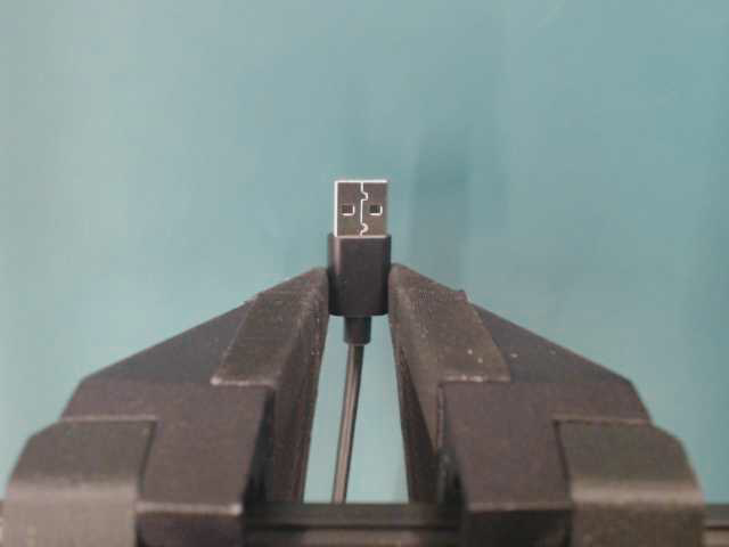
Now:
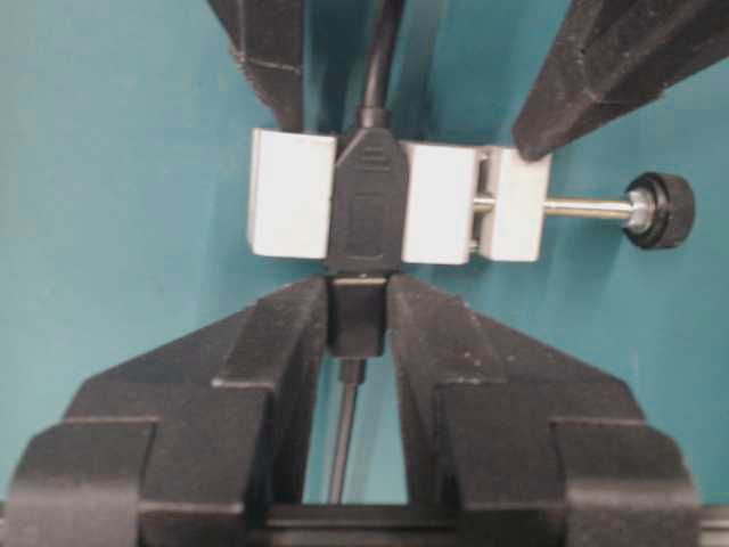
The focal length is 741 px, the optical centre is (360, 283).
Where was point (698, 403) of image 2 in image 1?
out of view
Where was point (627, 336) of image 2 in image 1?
out of view
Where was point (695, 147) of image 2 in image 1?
out of view
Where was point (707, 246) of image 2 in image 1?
out of view
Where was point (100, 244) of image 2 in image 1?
out of view
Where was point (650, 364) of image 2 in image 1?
out of view
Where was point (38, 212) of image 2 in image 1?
out of view
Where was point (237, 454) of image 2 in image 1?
on the gripper
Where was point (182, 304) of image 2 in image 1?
out of view
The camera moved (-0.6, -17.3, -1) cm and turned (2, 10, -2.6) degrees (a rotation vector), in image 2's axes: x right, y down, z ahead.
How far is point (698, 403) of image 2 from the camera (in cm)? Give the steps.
In image 1: out of view, so can't triangulate
Depth ~ 20.4 cm
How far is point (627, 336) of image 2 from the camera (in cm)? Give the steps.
In image 1: out of view, so can't triangulate
Depth ~ 19.4 cm
